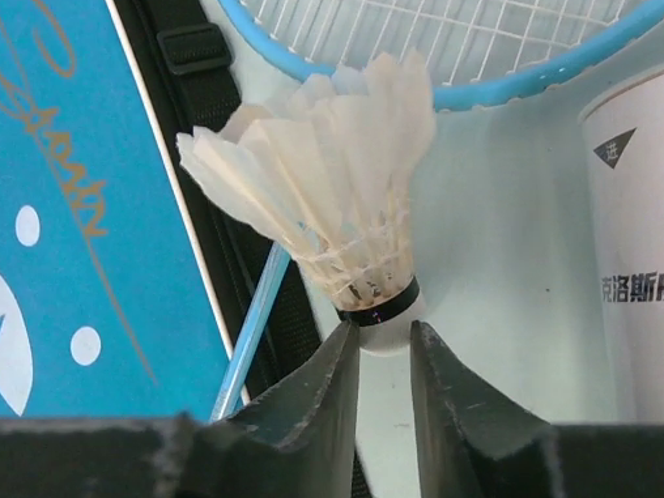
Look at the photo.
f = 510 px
**Question:** To center the gripper on the white shuttlecock at pixel column 311, row 167, go left or right?
**Answer:** Left

**Question:** How far away from the fingertips is the blue cover at pixel column 90, row 319? Give it in millimetres. No need to be exact.
**Answer:** 132 millimetres

**Question:** Measured only along the gripper's pointing direction, how far away from the fingertips is the white shuttlecock at pixel column 311, row 167? Give it in millimetres. No need to be exact.
**Answer:** 15 millimetres

